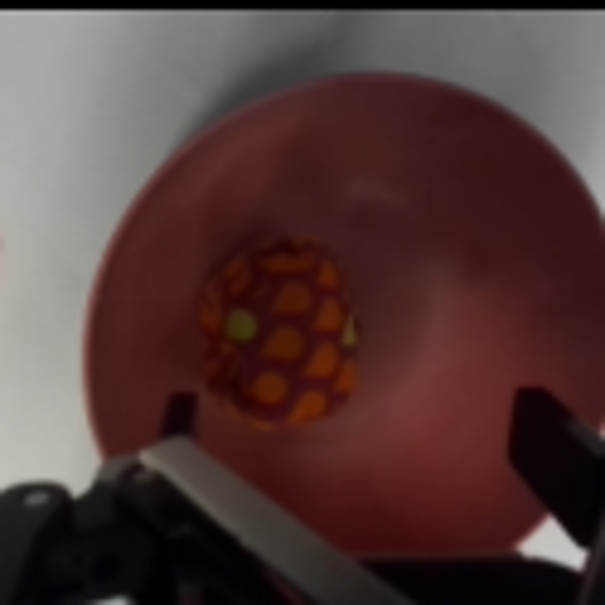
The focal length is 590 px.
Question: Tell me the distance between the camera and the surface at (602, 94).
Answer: 257 mm.

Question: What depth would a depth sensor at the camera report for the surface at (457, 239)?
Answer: 243 mm.

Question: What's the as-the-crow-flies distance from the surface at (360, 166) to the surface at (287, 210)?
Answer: 32 mm.

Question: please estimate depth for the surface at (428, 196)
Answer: 236 mm.

